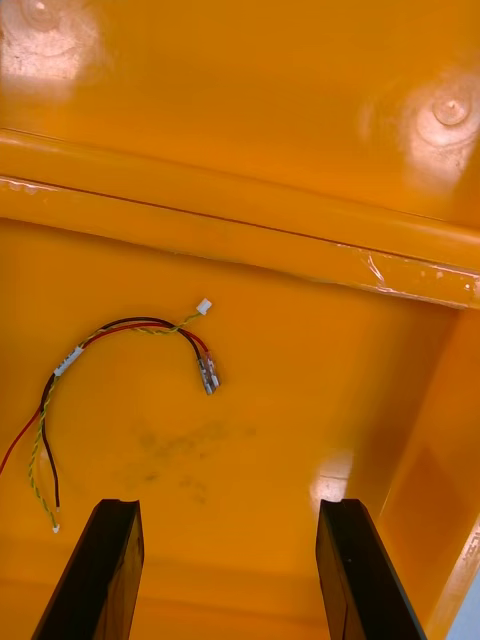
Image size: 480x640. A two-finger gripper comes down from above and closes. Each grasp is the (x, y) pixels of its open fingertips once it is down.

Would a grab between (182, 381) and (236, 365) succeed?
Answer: Yes

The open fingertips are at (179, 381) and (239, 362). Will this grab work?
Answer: Yes

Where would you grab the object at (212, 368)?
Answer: [[178, 384], [241, 361]]

